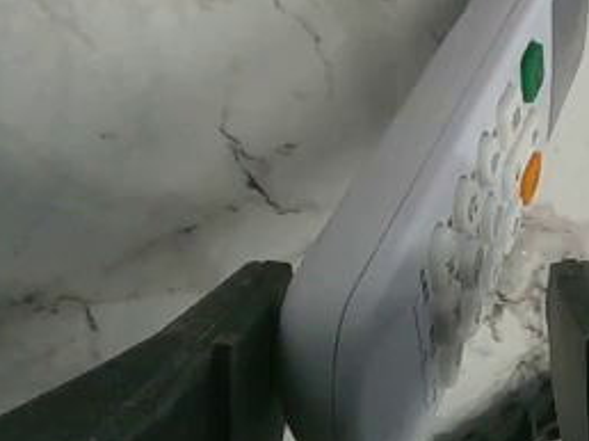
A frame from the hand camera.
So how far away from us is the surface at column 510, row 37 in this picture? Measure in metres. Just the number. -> 0.157
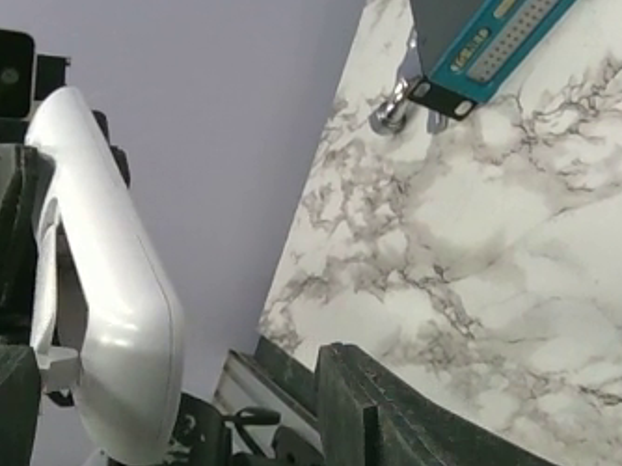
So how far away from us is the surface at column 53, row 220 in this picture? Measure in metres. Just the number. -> 0.198
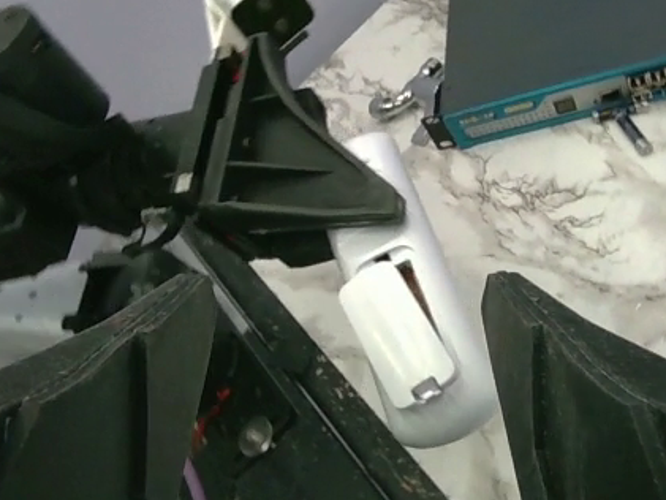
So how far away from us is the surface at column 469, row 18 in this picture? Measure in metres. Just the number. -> 0.568
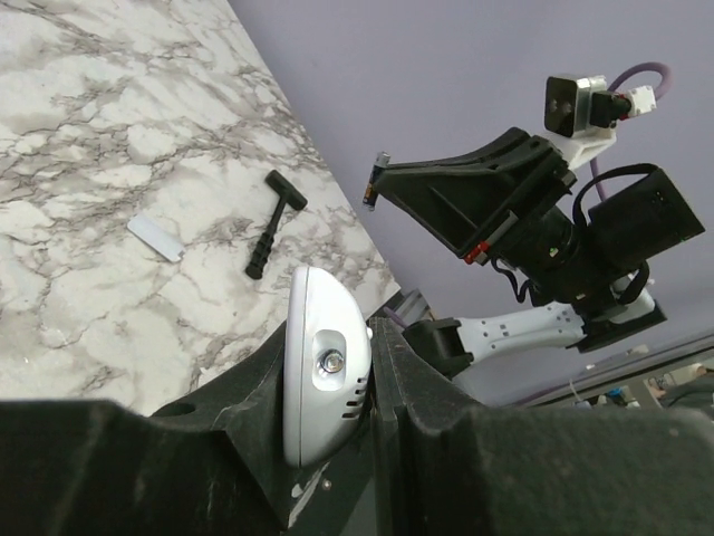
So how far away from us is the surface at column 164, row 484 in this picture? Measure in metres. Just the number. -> 0.048
